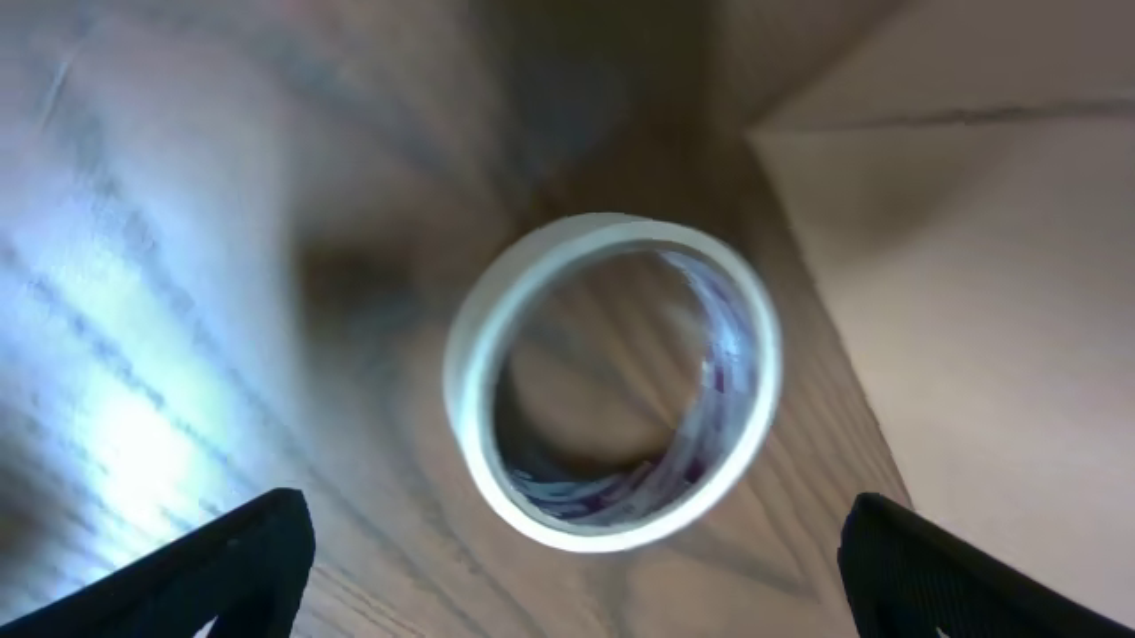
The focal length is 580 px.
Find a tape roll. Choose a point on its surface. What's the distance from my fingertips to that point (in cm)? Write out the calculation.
Where the fingertips would meet: at (566, 523), depth: about 9.5 cm
Tape roll: at (609, 514), depth: about 16.5 cm
Ahead = object depth - fingertip depth = 16.5 - 9.5 = 7.0 cm
Right of the fingertips: about 1.2 cm
Down from the fingertips: about 2.2 cm
Distance = sqrt(ahead^2 + right^2 + down^2) = sqrt(7.0^2 + 1.2^2 + 2.2^2) = 7.4 cm
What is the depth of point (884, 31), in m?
0.174
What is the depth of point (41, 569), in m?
0.133
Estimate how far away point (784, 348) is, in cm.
19.4
